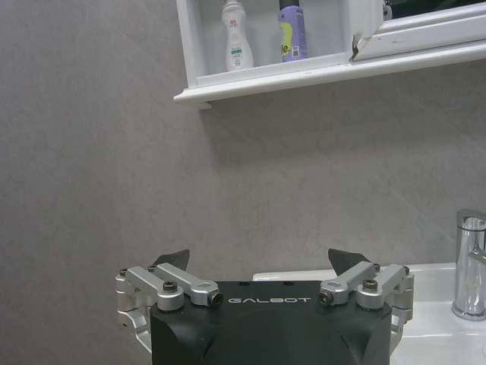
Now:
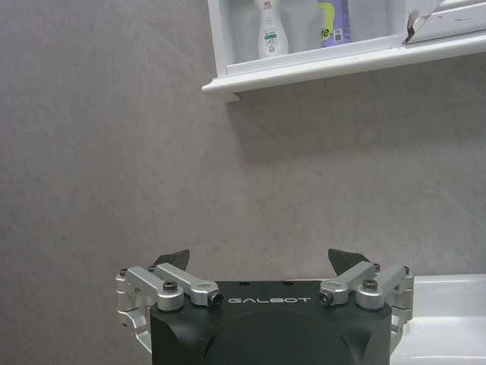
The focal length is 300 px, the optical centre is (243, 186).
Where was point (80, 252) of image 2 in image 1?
[63, 251]
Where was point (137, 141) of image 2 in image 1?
[116, 145]
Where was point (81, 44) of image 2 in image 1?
[63, 54]
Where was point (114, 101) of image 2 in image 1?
[95, 108]
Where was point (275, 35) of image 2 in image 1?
[240, 50]
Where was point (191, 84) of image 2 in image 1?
[167, 93]
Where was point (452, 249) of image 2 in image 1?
[403, 242]
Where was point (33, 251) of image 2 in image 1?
[17, 251]
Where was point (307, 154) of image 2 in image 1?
[274, 158]
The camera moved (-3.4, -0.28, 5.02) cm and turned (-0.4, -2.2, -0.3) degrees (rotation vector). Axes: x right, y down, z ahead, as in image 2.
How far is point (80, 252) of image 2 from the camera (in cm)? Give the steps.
Match in image 1: (63, 251)
Lens distortion: small
With the camera's turn undone = (63, 251) rotated by (0.4, 2.2, 0.3) degrees = (78, 247)
Disparity in y = 247 - 252 = -5 px, too small to triangulate
Depth by eye ≈ 70.6 cm
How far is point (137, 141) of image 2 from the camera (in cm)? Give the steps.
Match in image 1: (116, 145)
Lens distortion: small
With the camera's turn undone = (116, 145) rotated by (0.4, 2.2, 0.3) degrees = (129, 143)
Disparity in x = 129 - 137 = -8 px, too small to triangulate
Depth by eye ≈ 63.2 cm
